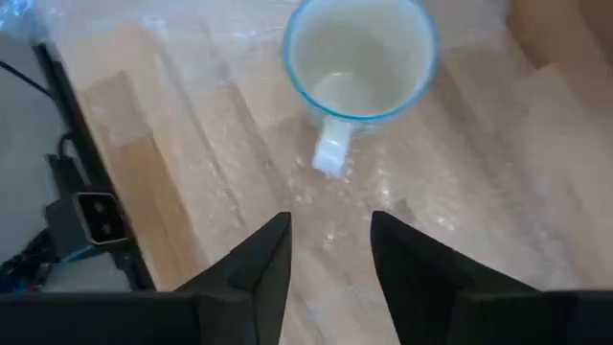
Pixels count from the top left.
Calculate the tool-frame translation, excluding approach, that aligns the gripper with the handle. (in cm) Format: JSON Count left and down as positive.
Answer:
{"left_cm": -0.7, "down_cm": -1.3}
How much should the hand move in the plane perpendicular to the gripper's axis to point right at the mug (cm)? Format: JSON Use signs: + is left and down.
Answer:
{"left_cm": -4.7, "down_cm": -4.3}
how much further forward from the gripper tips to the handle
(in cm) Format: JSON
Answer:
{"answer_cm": 7.7}
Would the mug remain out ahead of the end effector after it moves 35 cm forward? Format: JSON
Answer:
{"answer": false}
